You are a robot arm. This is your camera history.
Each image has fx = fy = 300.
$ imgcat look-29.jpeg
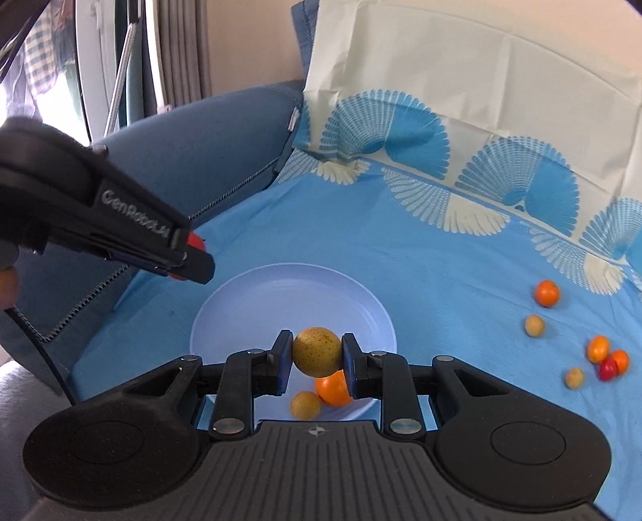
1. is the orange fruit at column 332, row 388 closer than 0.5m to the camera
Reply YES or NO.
YES
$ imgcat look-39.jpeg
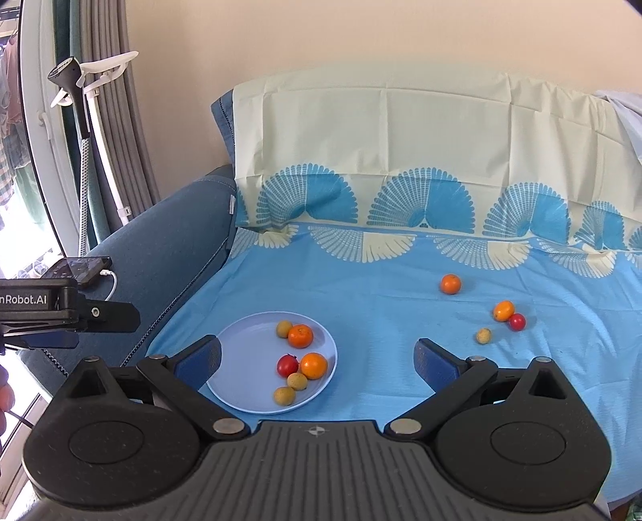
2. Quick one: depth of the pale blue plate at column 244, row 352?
around 0.440m
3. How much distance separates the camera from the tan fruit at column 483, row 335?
around 0.407m
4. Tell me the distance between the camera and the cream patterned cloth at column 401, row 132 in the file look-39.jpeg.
around 0.625m
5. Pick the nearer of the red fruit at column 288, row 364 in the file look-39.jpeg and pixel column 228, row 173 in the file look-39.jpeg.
the red fruit at column 288, row 364 in the file look-39.jpeg
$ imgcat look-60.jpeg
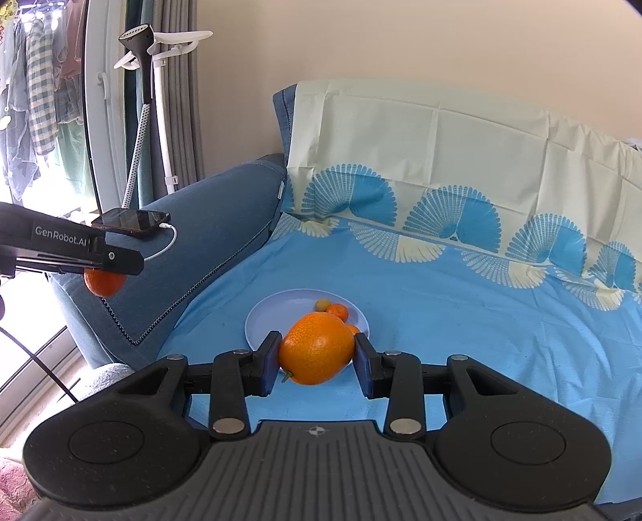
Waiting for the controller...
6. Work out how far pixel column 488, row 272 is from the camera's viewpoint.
around 0.639m
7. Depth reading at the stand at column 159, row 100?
around 0.717m
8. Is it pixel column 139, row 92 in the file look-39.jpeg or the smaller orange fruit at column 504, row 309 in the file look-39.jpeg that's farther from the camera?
pixel column 139, row 92 in the file look-39.jpeg
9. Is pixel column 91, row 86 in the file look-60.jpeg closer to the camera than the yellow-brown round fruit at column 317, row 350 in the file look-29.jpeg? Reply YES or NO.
NO
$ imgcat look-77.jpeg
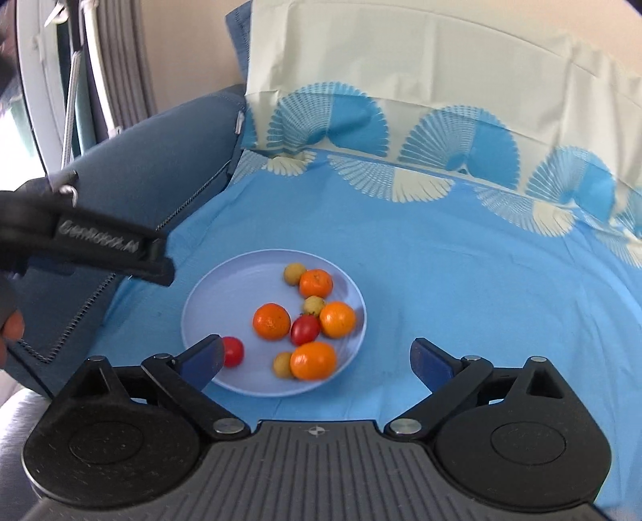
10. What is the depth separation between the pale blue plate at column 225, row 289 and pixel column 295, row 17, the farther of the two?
around 0.114m
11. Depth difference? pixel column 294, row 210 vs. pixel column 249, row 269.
around 0.111m
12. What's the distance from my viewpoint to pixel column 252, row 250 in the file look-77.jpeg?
around 0.408m
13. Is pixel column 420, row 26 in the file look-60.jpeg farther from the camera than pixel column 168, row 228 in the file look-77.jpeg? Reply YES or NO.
YES
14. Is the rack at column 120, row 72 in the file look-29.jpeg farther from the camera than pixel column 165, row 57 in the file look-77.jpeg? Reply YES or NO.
NO
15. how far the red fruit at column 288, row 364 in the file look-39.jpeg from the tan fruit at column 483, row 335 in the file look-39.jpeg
around 0.297m
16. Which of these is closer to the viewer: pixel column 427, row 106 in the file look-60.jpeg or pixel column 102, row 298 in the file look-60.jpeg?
pixel column 102, row 298 in the file look-60.jpeg
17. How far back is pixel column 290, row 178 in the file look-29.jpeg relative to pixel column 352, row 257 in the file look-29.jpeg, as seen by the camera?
around 0.153m
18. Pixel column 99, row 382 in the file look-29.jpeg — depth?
around 0.227m
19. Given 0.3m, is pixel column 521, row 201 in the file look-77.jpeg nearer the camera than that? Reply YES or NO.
NO
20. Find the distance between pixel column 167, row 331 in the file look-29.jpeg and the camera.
around 0.286m
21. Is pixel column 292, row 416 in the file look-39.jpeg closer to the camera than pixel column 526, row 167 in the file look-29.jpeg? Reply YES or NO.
YES
